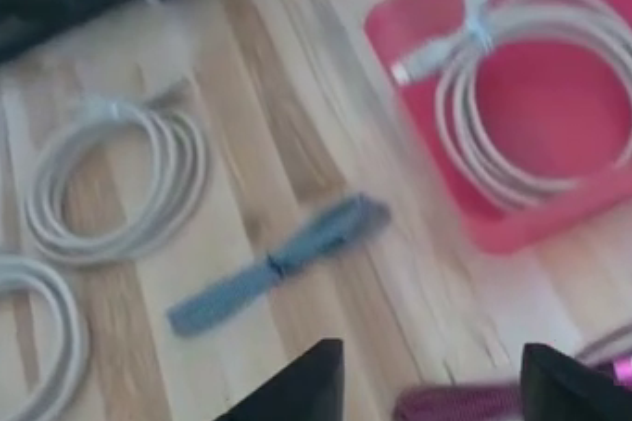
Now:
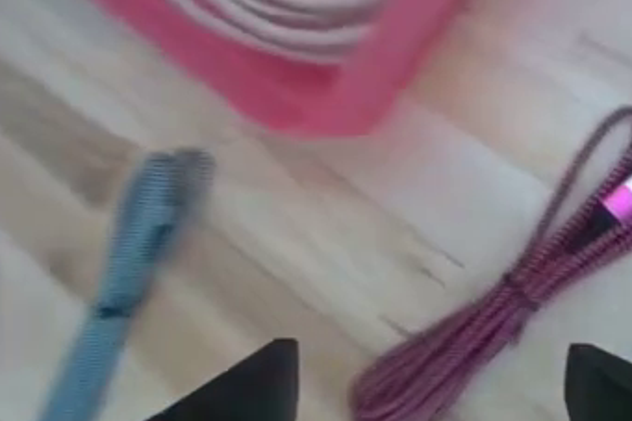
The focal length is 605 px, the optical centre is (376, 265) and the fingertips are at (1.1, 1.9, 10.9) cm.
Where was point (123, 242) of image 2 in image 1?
[312, 232]
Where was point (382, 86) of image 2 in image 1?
[525, 236]
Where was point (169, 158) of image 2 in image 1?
[367, 202]
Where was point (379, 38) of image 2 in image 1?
[539, 210]
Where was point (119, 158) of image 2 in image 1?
[335, 185]
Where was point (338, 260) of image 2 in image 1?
[435, 314]
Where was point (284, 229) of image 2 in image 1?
[412, 279]
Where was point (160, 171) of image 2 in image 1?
[358, 208]
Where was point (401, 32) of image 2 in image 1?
[553, 214]
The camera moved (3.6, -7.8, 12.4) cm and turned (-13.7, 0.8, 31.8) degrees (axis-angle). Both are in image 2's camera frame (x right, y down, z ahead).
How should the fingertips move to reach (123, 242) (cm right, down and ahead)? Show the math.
In image 1: (312, 232)
Lens distortion: small
With the camera's turn undone = (312, 232) rotated by (13.7, -0.8, -31.8) degrees = (253, 133)
Shift in x = 253 - 123 = 130 px
Pixels from centre = 253 - 376 = -123 px
Depth = (focal length * move right - pixels from centre * move ahead) / shift = (605 * 3.6 - (-123) * 12.4) / 130 = (2178 - (-1525.2)) / 130 = 3703.2 / 130 = 28.5 cm
Right of the camera = (x - centre x) * depth / focal length = (123 - 376) * 28.5 / 605 = -11.9 cm
Down from the camera = (y - centre y) * depth / focal length = (242 - 265) * 28.5 / 605 = -1.1 cm
Offset = (right, down, depth) - fingertips = (-11.9, -1.1, 28.5) - (1.1, 1.9, 10.9) = (-13.0, -3.0, 17.6) cm
Is that point where the fingertips would close? no
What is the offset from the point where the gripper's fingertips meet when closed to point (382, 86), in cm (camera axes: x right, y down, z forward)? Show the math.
In image 1: (525, 236)
Lens distortion: small
With the camera's turn undone = (525, 236) rotated by (13.7, -0.8, -31.8) degrees = (444, 17)
Shift in y = 17 - 86 = -69 px
Pixels from centre = 17 - 265 = -248 px
Depth = (focal length * move down - pixels from centre * move ahead) / shift = (605 * (-7.8) - (-248) * 12.4) / (-69) = (-4719 - (-3075.2)) / (-69) = -1643.8 / (-69) = 23.8 cm
Right of the camera = (x - centre x) * depth / focal length = (382 - 376) * 23.8 / 605 = 0.2 cm
Down from the camera = (y - centre y) * depth / focal length = (86 - 265) * 23.8 / 605 = -7.0 cm
Offset = (right, down, depth) - fingertips = (0.2, -7.0, 23.8) - (1.1, 1.9, 10.9) = (-0.9, -8.9, 12.9) cm
Is that point where the fingertips would close? no
